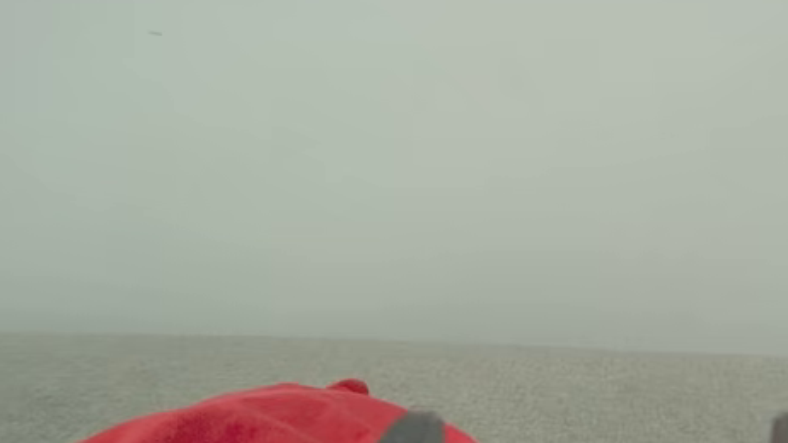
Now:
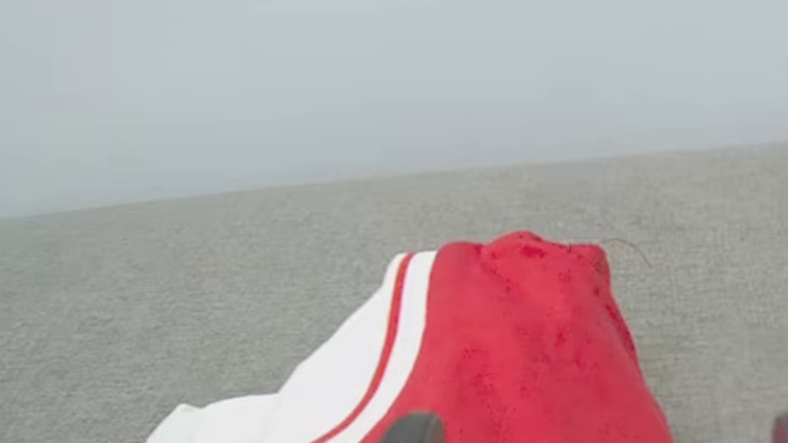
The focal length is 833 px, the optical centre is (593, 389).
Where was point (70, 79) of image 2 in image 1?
[189, 207]
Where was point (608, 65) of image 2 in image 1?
[700, 260]
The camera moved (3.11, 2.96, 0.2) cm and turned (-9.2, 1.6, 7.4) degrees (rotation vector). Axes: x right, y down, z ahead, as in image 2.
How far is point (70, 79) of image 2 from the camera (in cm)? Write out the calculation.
Match in image 1: (189, 207)
Lens distortion: too large to triangulate
Estimated depth ≈ 59.8 cm
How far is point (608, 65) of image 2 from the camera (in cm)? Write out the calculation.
Match in image 1: (700, 260)
Lens distortion: small
With the camera's turn undone = (700, 260) rotated by (9.2, -1.6, -7.4) degrees = (653, 107)
Disparity in x = 653 - 608 = 45 px
Pixels from centre = 653 - 593 = 60 px
Depth = (focal length * move right - pixels from centre * move ahead) / disparity = (833 * 3.11 - 60 * 0.2) / 45 = (2590.63 - 12) / 45 = 2578.63 / 45 = 57.3 cm
